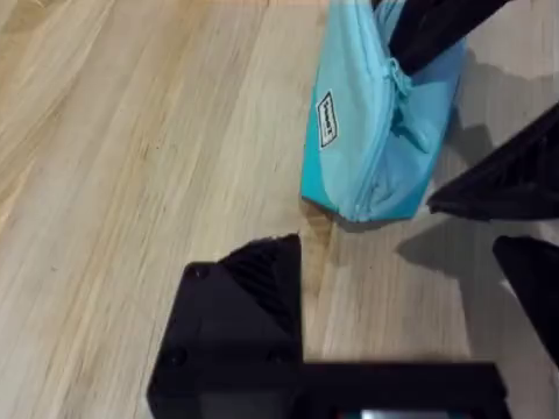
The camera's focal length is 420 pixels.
**If I drew a straight line from the light blue fabric pencil pouch at pixel <359, 128> to the spot at pixel <411, 87>, how long would it be? Measure in centimeters.**
About 3.5 centimeters.

**The light blue fabric pencil pouch at pixel <359, 128> closer than the spot at pixel <69, 385>?**
yep

**How far does the spot at pixel <61, 400> lie from the point of view of this shot? Measure in centimeters.**
Close to 26.0 centimeters.

